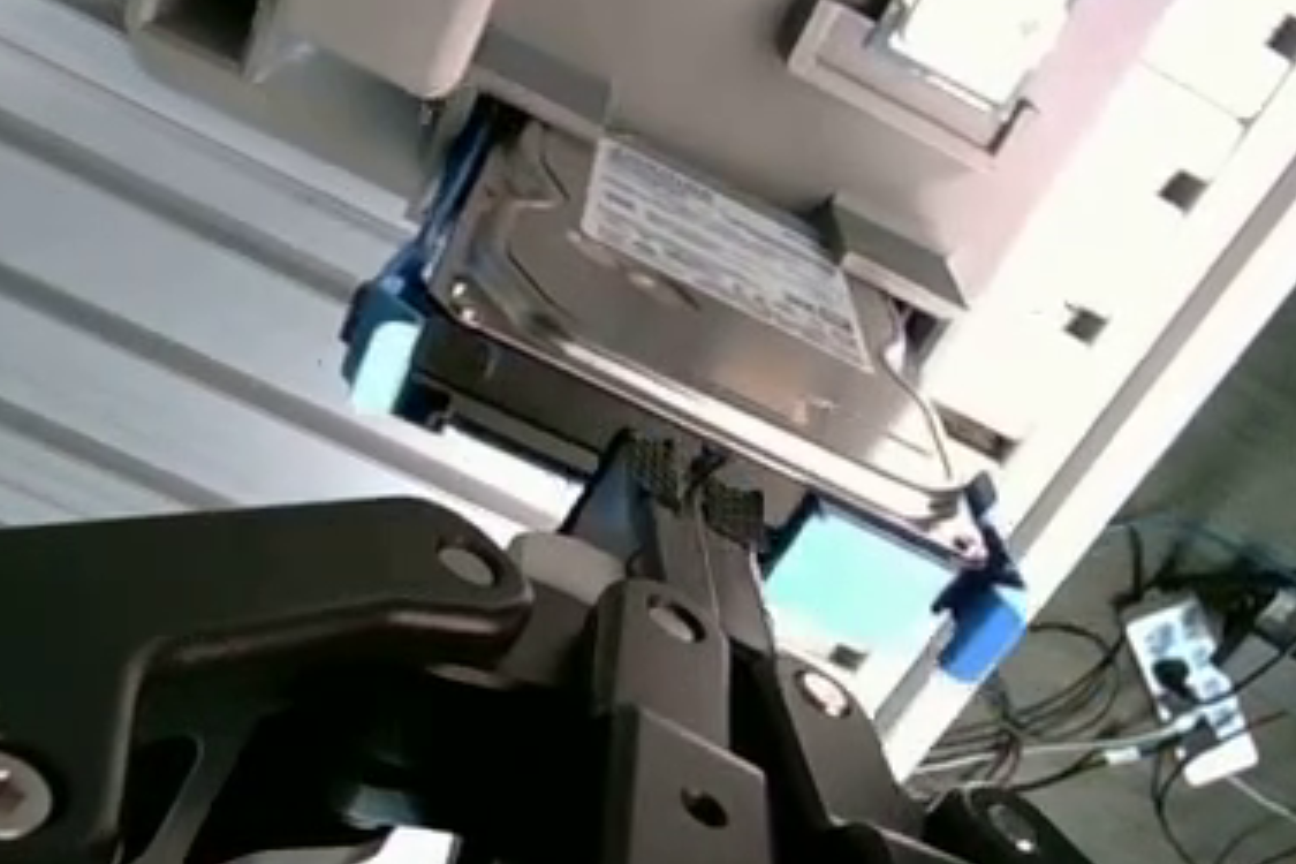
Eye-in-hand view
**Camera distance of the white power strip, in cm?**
About 132.8cm.

